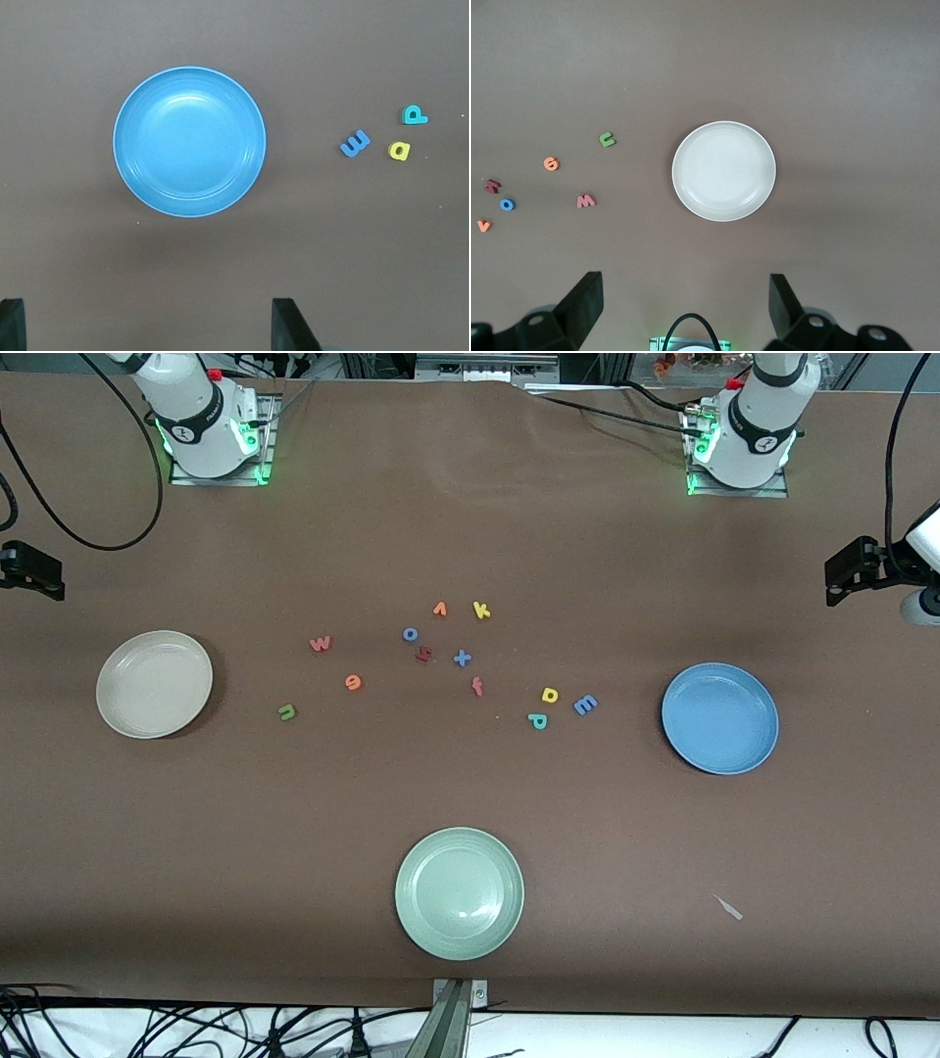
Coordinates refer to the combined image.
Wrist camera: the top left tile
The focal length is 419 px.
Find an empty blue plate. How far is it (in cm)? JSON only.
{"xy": [191, 141], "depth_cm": 55.7}
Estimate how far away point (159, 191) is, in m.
0.562
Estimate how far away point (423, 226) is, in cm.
58.4
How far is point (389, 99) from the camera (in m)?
0.556
